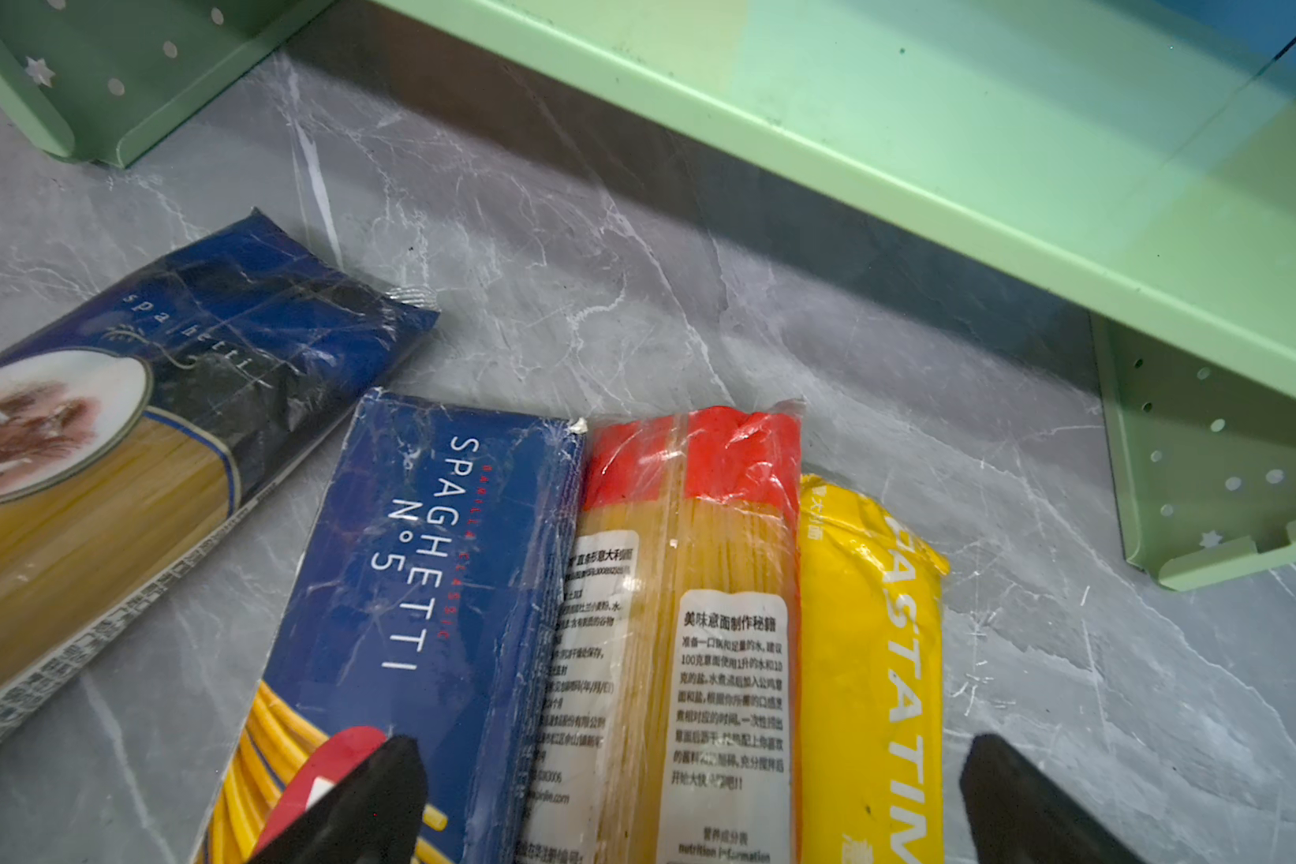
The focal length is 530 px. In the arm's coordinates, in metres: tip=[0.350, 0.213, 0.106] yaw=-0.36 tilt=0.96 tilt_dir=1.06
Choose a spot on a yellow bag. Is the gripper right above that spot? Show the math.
Yellow bag: pixel (871, 656)
Where the gripper would land: (651, 758)
Offset right in the image ≈ 0.075 m
Offset up in the image ≈ 0.027 m
Image right, in the arm's axes = (cos(yaw), sin(yaw)) = (cos(-0.36), sin(-0.36)) = (0.936, -0.352)
Image up, in the arm's axes = (-sin(yaw), cos(yaw)) = (0.352, 0.936)
Move = offset right * image right + offset up * image up = 0.075 * (0.936, -0.352) + 0.027 * (0.352, 0.936) = (0.080, -0.001) m
Goal = tip + move = (0.350, 0.213) + (0.080, -0.001) = (0.430, 0.212) m
Distance to move = sqrt(0.080^2 + (-0.001)^2) = 0.080 m
Lined up (within 0.02 m)? 0.080 >= 0.02, so no
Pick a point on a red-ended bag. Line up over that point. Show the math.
Red-ended bag: pixel (701, 574)
Where the gripper would land: (651, 758)
Offset right in the image ≈ 0.013 m
Offset up in the image ≈ 0.047 m
Image right, in the arm's axes = (cos(yaw), sin(yaw)) = (cos(-0.36), sin(-0.36)) = (0.936, -0.352)
Image up, in the arm's axes = (-sin(yaw), cos(yaw)) = (0.352, 0.936)
Move = offset right * image right + offset up * image up = 0.013 * (0.936, -0.352) + 0.047 * (0.352, 0.936) = (0.029, 0.039) m
Goal = tip + move = (0.350, 0.213) + (0.029, 0.039) = (0.379, 0.252) m
Distance to move = sqrt(0.029^2 + 0.039^2) = 0.049 m
Lined up before the move (within 0.02 m)? 0.049 >= 0.02, so no
